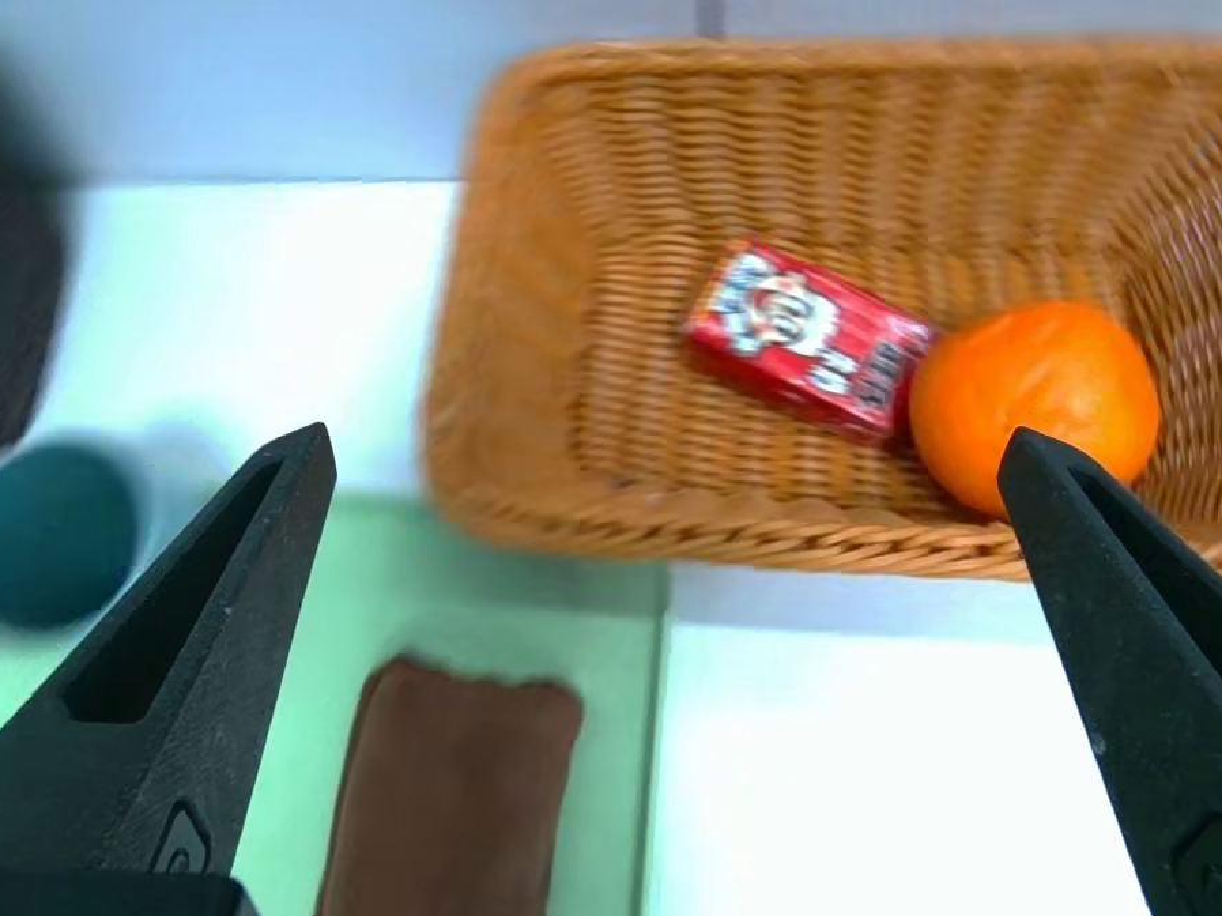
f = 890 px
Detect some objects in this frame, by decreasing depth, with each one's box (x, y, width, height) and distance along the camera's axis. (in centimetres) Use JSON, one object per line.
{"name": "red snack box", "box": [686, 241, 248, 199], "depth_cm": 34.0}
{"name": "orange fruit", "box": [909, 301, 252, 216], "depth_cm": 27.7}

